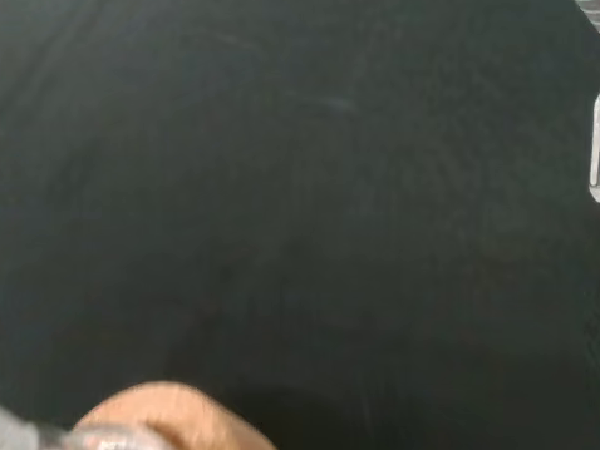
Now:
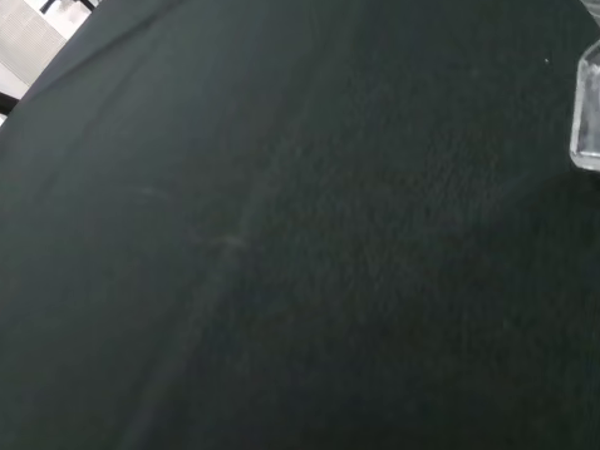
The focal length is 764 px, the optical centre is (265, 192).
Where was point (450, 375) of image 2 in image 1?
[557, 236]
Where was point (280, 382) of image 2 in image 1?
[406, 225]
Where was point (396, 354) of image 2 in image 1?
[509, 216]
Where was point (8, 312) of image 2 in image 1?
[90, 131]
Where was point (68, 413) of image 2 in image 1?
[191, 226]
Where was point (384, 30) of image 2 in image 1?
out of view
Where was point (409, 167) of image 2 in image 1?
[514, 69]
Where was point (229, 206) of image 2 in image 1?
[329, 72]
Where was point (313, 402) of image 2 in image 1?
[438, 243]
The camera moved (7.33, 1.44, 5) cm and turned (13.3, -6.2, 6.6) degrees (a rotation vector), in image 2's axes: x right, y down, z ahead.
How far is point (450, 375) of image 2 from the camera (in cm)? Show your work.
Match in image 1: (557, 236)
Lens distortion: small
Without the rotation = (557, 236) rotated by (-13.3, 6.2, -6.6) degrees = (684, 384)
Disparity in x = 684 − 450 = 234 px
Pixels from centre = 684 − 265 = 419 px
Depth = (focal length × move right − pixels from centre × move ahead) / disparity = (764 × 7.33 − 419 × 5) / 234 = (5600.12 − 2095) / 234 = 3505.12 / 234 = 15.0 cm
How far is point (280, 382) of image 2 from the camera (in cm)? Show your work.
Match in image 1: (406, 225)
Lens distortion: small
Without the rotation = (406, 225) rotated by (-13.3, 6.2, -6.6) degrees = (514, 388)
Disparity in x = 514 − 280 = 234 px
Pixels from centre = 514 − 265 = 249 px
Depth = (focal length × move right − pixels from centre × move ahead) / disparity = (764 × 7.33 − 249 × 5) / 234 = (5600.12 − 1245) / 234 = 4355.12 / 234 = 18.6 cm
